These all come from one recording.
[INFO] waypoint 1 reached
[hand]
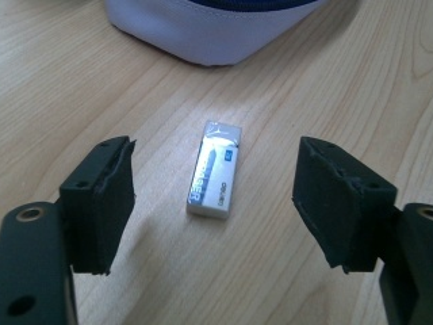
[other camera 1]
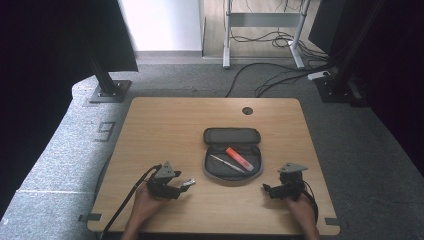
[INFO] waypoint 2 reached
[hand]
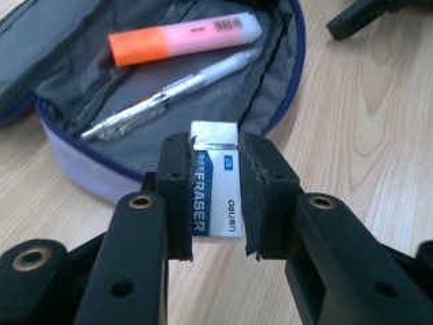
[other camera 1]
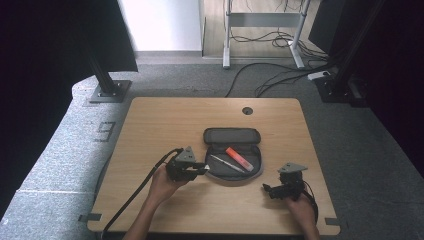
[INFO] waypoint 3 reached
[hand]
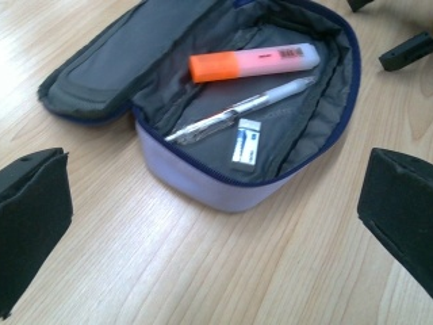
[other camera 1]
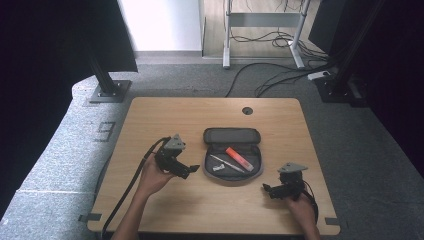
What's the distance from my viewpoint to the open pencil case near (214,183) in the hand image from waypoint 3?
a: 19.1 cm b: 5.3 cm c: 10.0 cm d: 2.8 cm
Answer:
a: 19.1 cm
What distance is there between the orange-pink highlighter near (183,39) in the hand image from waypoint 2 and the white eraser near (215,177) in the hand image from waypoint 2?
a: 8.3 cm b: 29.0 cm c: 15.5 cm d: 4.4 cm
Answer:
c: 15.5 cm
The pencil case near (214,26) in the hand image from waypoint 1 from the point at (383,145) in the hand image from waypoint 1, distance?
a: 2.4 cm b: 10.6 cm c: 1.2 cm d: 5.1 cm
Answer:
b: 10.6 cm
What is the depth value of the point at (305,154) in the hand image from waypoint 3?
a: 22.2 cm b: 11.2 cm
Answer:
a: 22.2 cm
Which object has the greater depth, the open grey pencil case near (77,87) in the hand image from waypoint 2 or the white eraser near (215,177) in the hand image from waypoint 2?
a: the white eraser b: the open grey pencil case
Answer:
b: the open grey pencil case
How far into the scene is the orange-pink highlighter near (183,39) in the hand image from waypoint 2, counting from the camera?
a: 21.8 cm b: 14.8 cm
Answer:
a: 21.8 cm
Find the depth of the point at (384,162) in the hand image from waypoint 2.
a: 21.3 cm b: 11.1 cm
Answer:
a: 21.3 cm
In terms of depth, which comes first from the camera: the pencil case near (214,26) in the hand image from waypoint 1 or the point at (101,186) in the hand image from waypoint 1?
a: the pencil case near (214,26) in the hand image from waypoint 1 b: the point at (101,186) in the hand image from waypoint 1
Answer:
b: the point at (101,186) in the hand image from waypoint 1
